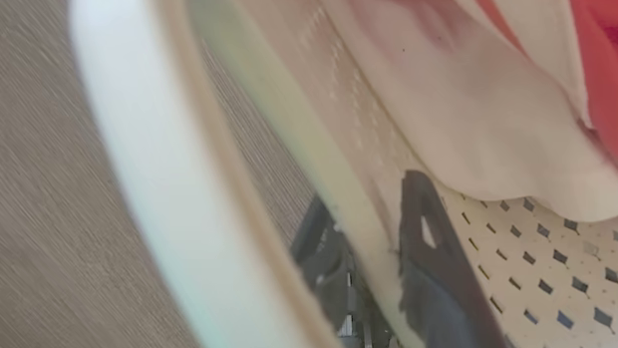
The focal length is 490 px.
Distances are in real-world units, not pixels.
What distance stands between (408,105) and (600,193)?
0.059m

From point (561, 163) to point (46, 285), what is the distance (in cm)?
50.7

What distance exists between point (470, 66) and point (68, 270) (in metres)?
0.471

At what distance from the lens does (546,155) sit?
12.4cm

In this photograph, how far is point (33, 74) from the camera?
43.3 centimetres

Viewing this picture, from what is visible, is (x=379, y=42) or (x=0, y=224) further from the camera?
(x=0, y=224)

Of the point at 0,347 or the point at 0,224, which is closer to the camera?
the point at 0,224

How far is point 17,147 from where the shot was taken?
458 millimetres

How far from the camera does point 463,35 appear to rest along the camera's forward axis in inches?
5.05

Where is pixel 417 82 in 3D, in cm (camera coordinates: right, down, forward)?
(3.2, -2.7, 13.9)

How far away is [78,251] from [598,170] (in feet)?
1.564

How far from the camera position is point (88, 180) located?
465 mm

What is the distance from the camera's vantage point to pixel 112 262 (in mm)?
495

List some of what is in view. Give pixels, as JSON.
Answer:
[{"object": "handle", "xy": [154, 131]}]

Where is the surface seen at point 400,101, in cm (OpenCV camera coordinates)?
(2.7, -2.2, 14.2)

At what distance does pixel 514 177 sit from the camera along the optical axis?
13.6 centimetres

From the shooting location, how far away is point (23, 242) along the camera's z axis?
1.618 feet
